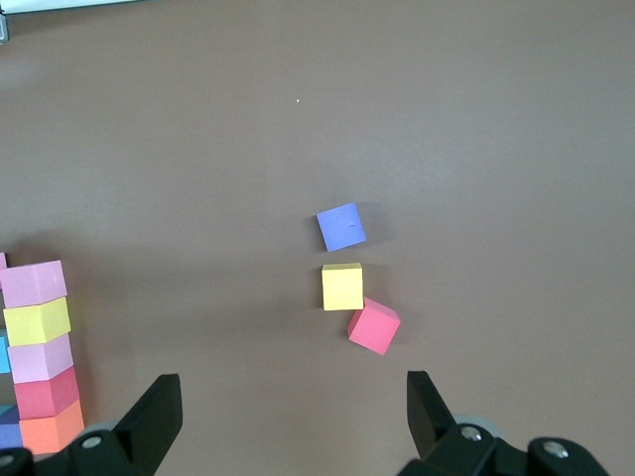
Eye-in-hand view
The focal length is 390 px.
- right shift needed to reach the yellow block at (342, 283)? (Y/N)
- Y
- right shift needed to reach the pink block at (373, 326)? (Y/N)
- Y
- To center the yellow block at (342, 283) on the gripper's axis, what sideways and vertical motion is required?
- 4.9 centimeters right and 5.3 centimeters down
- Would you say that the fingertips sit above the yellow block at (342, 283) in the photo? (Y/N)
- N
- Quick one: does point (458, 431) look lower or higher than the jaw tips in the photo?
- Lower
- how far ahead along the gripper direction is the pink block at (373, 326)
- About 40.8 centimeters
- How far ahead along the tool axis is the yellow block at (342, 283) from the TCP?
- About 40.8 centimeters
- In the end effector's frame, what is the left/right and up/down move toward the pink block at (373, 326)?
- 9.6 centimeters right and 12.1 centimeters down
